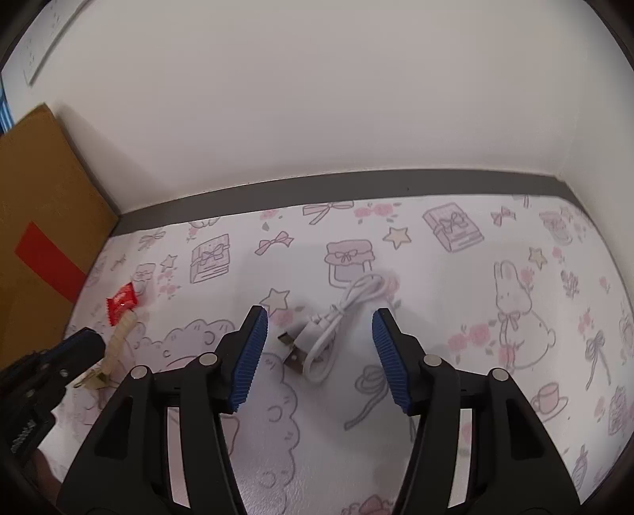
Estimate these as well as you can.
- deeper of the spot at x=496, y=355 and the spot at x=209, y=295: spot at x=209, y=295
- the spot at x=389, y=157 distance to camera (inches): 8
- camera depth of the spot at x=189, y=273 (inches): 7
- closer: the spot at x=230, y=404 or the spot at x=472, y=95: spot at x=230, y=404
